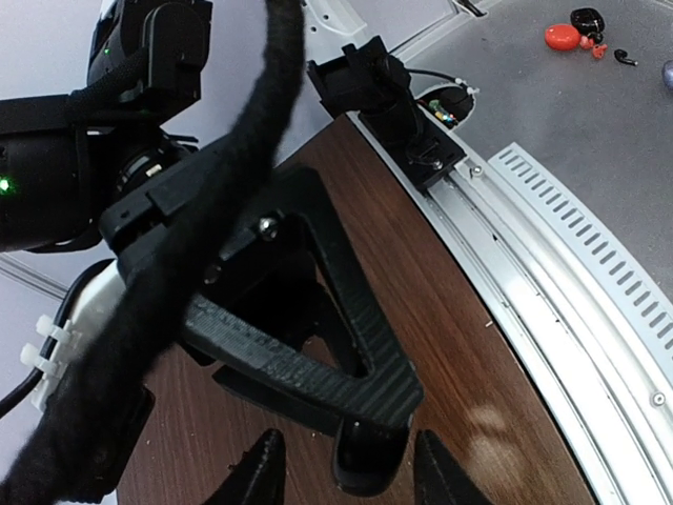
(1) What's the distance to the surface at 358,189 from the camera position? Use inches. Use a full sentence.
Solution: Relative to the camera, the surface at 358,189 sits at a depth of 17.3 in.
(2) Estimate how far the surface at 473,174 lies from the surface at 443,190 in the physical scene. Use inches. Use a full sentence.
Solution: The actual distance between the surface at 443,190 and the surface at 473,174 is close to 1.5 in.
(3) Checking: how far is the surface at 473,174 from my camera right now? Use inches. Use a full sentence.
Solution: The surface at 473,174 sits 13.6 in from the camera.
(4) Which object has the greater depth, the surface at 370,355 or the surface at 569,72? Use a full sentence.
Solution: Of the two, the surface at 370,355 and the surface at 569,72, the farther is the surface at 569,72.
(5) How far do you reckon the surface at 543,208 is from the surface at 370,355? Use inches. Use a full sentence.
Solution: As the crow flies, the surface at 543,208 to the surface at 370,355 is 10.9 in.
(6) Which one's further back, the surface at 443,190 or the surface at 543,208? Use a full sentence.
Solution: Of the surface at 443,190 and the surface at 543,208, the one sitting further away is the surface at 443,190.
